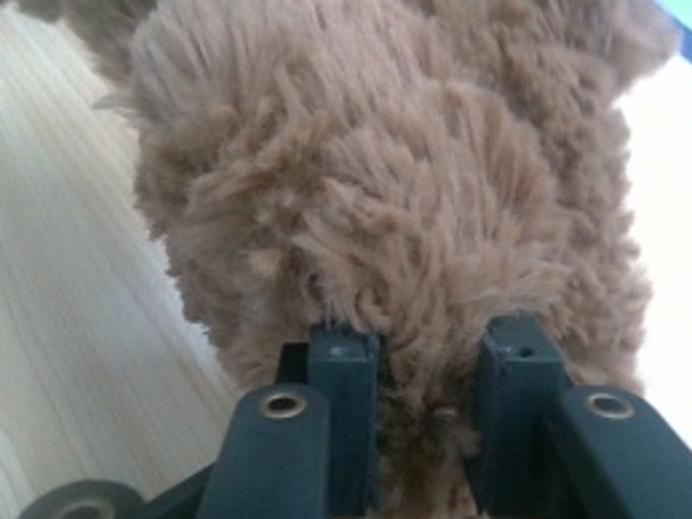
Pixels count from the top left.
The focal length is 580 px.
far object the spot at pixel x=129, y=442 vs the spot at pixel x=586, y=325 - the spot at pixel x=129, y=442
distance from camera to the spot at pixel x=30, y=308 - 24.6 centimetres
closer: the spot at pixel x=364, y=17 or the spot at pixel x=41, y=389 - the spot at pixel x=364, y=17
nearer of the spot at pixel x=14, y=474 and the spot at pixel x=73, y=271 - the spot at pixel x=14, y=474
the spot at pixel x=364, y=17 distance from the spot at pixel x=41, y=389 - 20.2 centimetres
